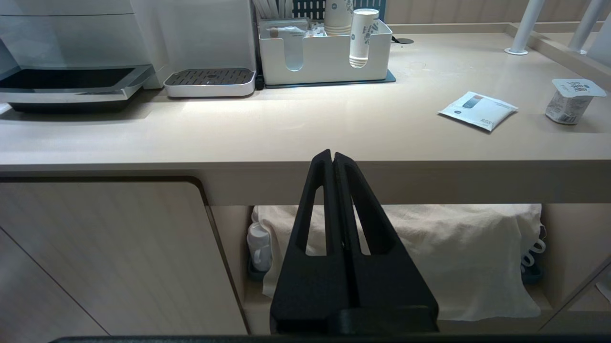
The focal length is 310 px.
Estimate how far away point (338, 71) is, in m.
0.68
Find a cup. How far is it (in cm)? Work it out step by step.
Position in the image: (570, 101)
Endpoints: (570, 124), (581, 78)
Span in the image = sqrt((581 - 570)**2 + (124 - 78)**2) = 47 px
Actual span ~ 7.9 cm
Distance from the camera = focal length * actual span / span in the image = 310 * 7.9 / 47 = 52.1 cm
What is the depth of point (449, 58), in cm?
81.7
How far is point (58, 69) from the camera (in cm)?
65.5
